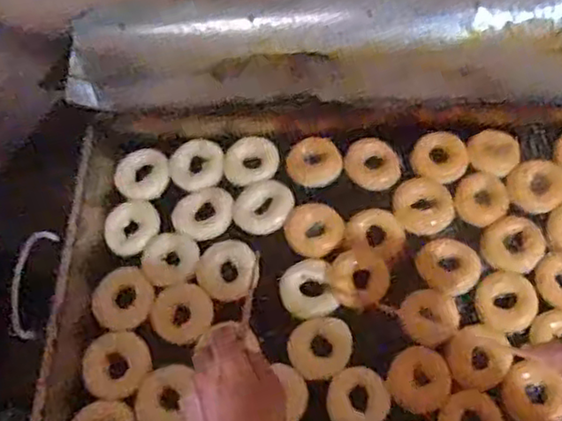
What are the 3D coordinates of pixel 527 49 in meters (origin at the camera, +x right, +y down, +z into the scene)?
(0.311, -0.204, 0.779)

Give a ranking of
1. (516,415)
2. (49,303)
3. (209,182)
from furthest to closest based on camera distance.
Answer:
(209,182), (49,303), (516,415)

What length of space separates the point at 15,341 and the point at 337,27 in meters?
0.52

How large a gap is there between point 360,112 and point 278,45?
0.14 meters

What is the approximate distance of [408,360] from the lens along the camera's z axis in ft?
2.47

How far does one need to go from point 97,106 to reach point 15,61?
4.03 inches

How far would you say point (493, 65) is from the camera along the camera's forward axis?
2.630ft

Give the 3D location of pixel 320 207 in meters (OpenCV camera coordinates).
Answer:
(0.052, -0.004, 0.831)

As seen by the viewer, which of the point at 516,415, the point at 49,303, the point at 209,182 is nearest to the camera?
the point at 516,415

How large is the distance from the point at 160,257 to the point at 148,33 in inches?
11.05

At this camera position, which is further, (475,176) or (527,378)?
(475,176)

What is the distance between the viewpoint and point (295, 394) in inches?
29.36

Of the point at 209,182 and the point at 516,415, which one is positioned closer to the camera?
the point at 516,415

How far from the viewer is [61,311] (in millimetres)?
785

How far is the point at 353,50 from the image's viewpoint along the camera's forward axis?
0.82 m

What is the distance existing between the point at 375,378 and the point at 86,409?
12.63 inches

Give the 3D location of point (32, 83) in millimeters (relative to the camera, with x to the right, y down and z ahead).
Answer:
(-292, -154, 830)

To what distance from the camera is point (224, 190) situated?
2.856ft

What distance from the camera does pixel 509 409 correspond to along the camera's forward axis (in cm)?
70.4

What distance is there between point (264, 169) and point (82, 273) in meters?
0.25

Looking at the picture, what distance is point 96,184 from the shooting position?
874 millimetres

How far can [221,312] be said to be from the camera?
816 mm
